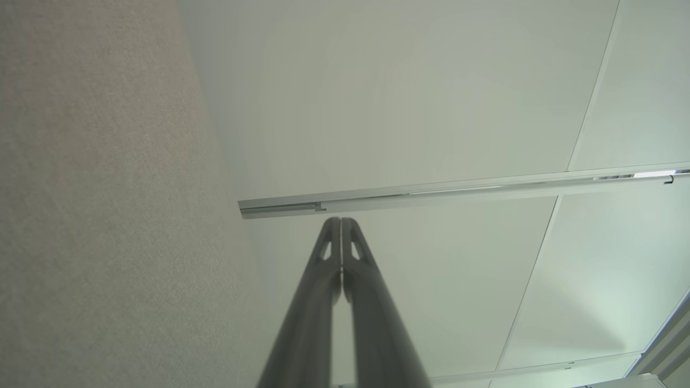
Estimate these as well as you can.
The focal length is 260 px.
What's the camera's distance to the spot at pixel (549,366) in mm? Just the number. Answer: 1198
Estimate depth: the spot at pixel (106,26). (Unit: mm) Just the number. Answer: 197
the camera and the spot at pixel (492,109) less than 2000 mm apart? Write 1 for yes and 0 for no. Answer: 1
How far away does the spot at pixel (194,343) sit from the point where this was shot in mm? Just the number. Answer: 265
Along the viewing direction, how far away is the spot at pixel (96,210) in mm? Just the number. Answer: 174
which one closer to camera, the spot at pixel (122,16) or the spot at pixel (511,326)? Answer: spot at pixel (122,16)
